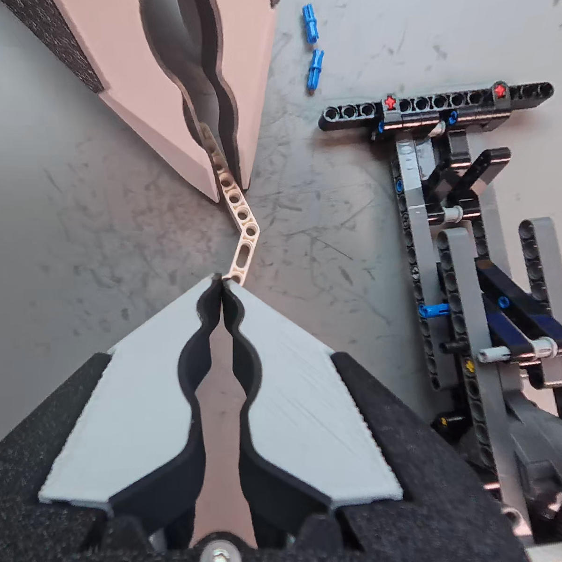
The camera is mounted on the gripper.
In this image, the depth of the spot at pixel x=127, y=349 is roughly 9.1 cm.
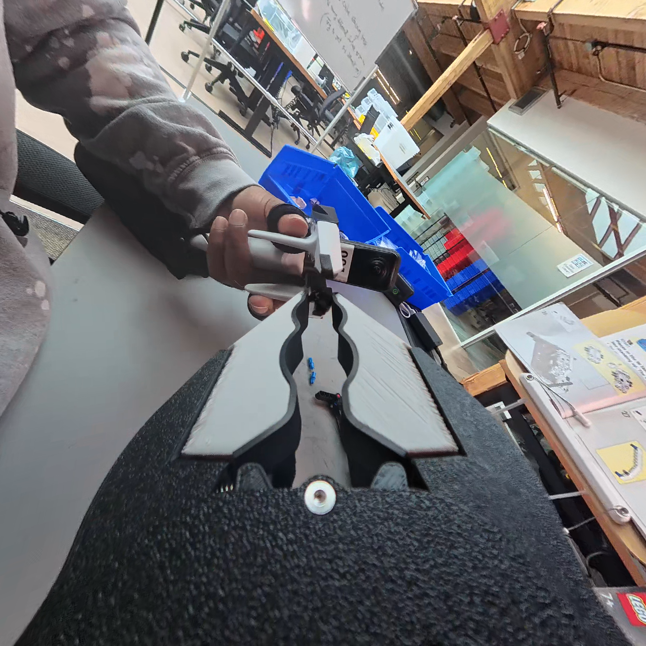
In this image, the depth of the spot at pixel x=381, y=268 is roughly 27.8 cm.
